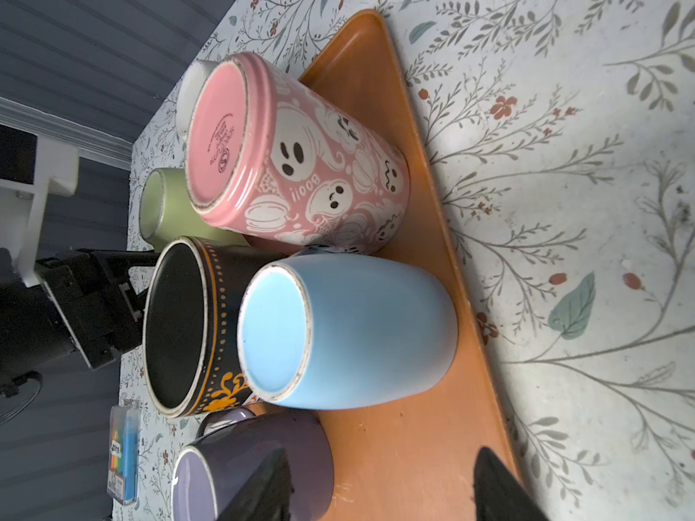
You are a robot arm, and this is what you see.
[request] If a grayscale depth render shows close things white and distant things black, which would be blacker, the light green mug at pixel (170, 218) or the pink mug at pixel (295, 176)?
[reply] the light green mug
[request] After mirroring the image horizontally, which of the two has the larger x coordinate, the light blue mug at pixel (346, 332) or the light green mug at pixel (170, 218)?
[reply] the light green mug
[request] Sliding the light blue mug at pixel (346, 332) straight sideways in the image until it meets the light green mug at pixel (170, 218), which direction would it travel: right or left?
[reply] left
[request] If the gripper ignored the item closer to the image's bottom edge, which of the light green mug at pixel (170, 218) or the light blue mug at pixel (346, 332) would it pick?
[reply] the light green mug
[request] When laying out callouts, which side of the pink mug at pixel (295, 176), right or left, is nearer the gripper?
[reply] right
